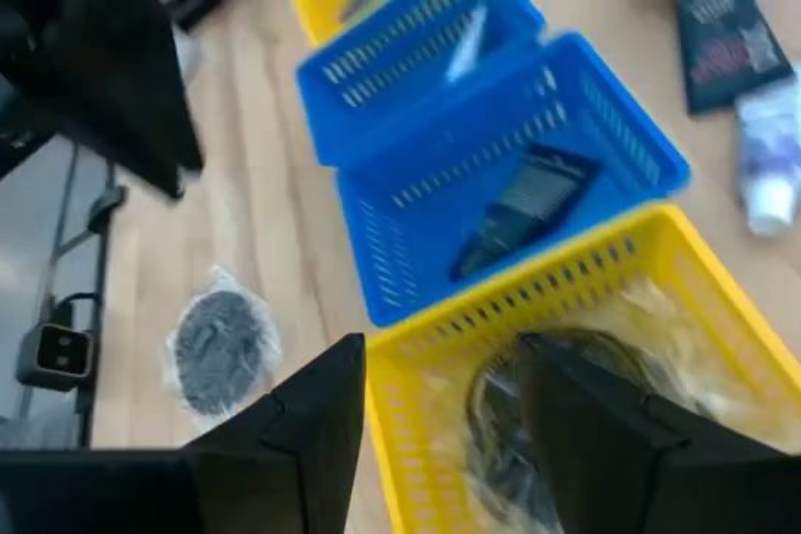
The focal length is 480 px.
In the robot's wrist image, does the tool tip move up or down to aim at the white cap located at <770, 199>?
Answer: Up
